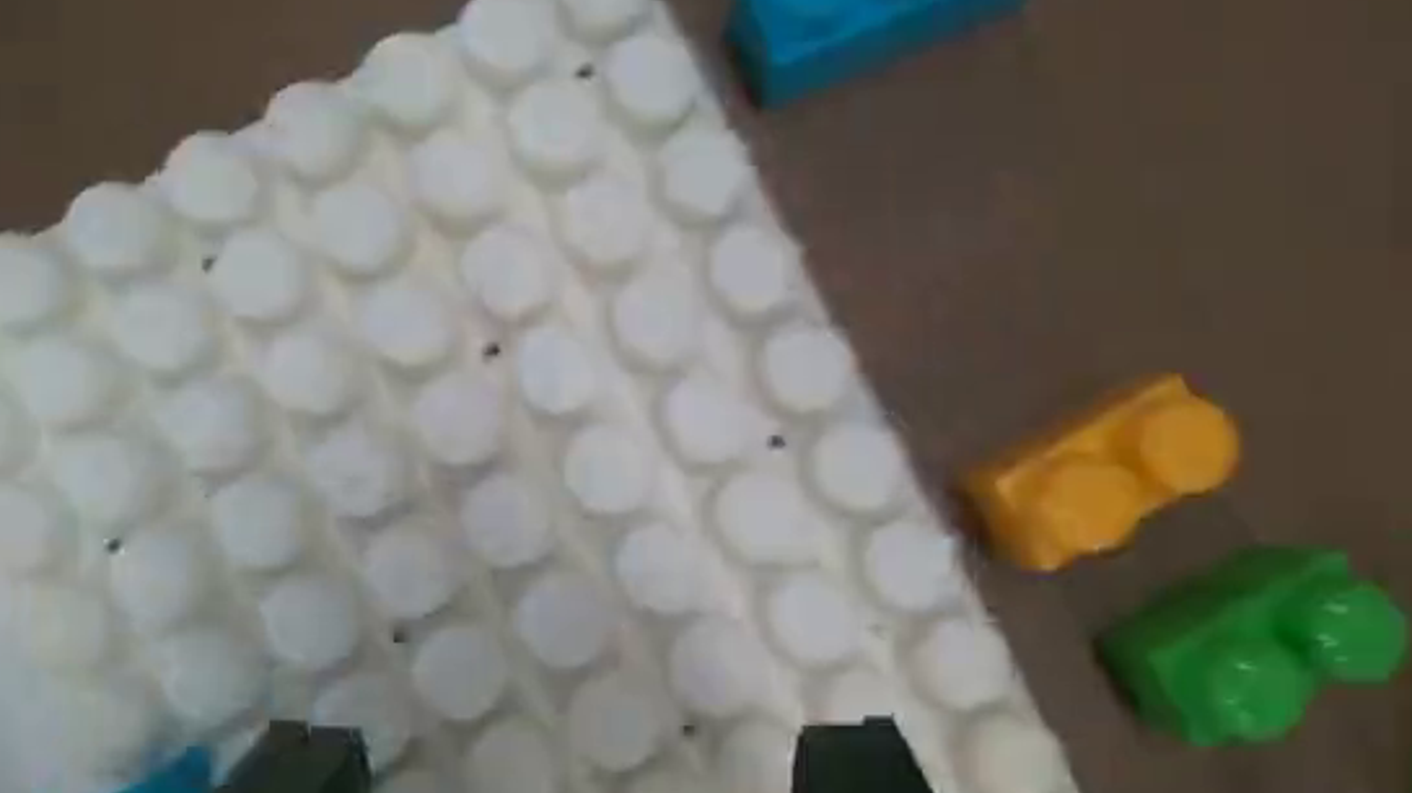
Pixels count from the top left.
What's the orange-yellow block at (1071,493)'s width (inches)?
1.4
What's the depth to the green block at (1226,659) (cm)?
27.3
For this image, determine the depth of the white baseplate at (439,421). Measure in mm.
282
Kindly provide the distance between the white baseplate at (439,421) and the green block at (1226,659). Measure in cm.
22.8
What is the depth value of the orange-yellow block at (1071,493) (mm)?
270
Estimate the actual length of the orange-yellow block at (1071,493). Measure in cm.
7.1
